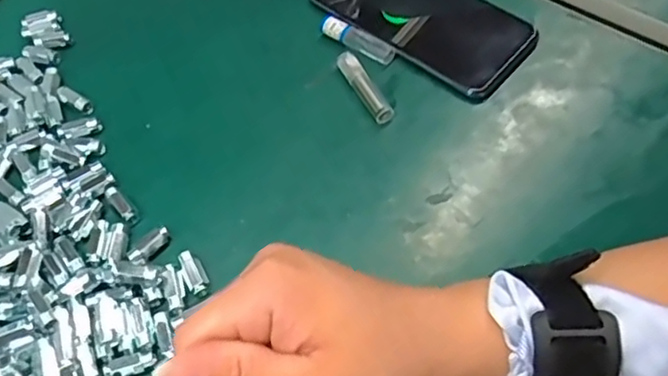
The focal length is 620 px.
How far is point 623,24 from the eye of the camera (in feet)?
1.48

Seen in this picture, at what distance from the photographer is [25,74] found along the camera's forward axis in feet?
1.46

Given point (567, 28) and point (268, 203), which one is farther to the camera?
point (567, 28)

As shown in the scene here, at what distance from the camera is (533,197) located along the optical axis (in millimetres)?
375

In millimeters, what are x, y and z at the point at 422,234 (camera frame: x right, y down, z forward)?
(52, 27, 371)

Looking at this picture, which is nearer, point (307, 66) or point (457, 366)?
point (457, 366)

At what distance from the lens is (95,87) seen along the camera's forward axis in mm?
440

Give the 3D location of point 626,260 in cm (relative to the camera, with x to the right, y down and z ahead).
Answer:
(13.9, 3.4, 30.6)

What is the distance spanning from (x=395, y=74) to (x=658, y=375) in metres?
0.24

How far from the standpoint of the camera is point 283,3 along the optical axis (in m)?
0.47

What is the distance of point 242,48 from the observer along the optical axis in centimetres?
44.9

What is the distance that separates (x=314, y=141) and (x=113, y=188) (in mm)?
132

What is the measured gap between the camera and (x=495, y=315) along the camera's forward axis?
260 millimetres

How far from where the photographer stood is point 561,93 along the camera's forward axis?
411 mm

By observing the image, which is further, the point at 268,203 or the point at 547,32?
the point at 547,32

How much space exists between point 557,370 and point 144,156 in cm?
28.2

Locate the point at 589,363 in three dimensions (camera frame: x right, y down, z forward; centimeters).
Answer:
(10.2, 7.0, 25.8)

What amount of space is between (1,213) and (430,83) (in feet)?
0.95

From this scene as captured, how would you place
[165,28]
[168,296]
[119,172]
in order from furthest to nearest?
[165,28] > [119,172] > [168,296]

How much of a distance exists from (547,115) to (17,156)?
1.144 feet

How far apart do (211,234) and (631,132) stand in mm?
264

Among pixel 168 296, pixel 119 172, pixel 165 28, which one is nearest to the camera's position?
pixel 168 296

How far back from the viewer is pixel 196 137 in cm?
41.5
